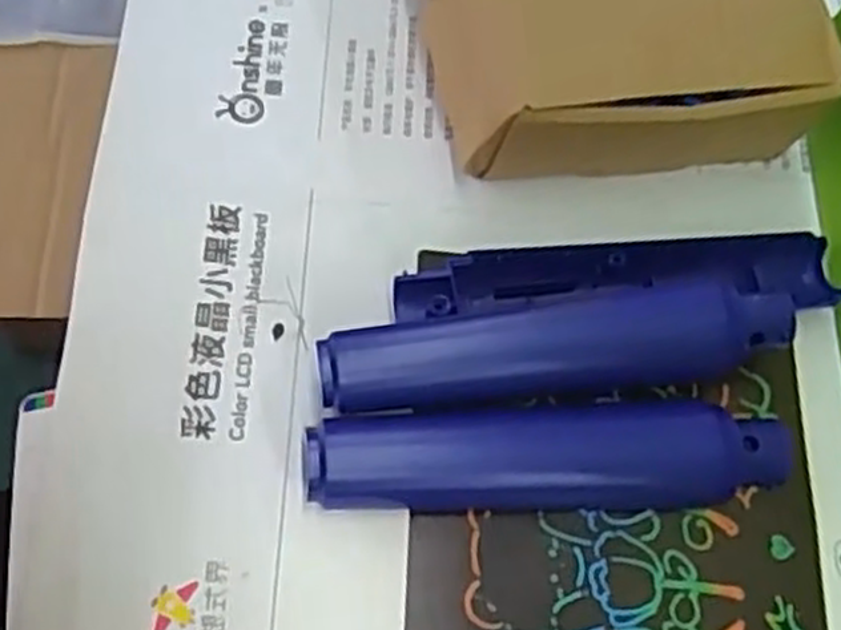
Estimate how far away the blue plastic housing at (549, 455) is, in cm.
35.0
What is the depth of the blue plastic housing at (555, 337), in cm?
35.7
